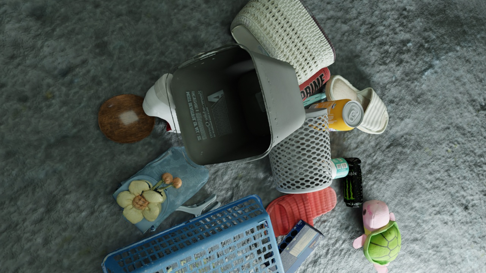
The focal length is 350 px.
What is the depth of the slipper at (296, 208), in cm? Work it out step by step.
Edge pixels: (270, 218), (336, 197)
Actual size across the view ≈ 18.4 cm
Size in the image = √((336 - 270)² + (218 - 197)²) = 69 px
Distance = focal length × actual size / size in the image = 350 × 18.4 / 69 = 93.3 cm
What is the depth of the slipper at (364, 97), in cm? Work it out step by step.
Edge pixels: (331, 77), (385, 128)
Actual size across the view ≈ 21.4 cm
Size in the image = √((385 - 331)² + (128 - 77)²) = 74 px
Distance = focal length × actual size / size in the image = 350 × 21.4 / 74 = 101.2 cm
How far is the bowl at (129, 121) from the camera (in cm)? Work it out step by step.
Edge pixels: (97, 118), (154, 118)
Actual size across the view ≈ 12.0 cm
Size in the image = 154 - 97 = 57 px
Distance = focal length × actual size / size in the image = 350 × 12.0 / 57 = 73.7 cm
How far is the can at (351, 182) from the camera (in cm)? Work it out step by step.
Edge pixels: (351, 157), (353, 207)
Actual size across the view ≈ 14.2 cm
Size in the image = √((353 - 351)² + (207 - 157)²) = 50 px
Distance = focal length × actual size / size in the image = 350 × 14.2 / 50 = 99.4 cm
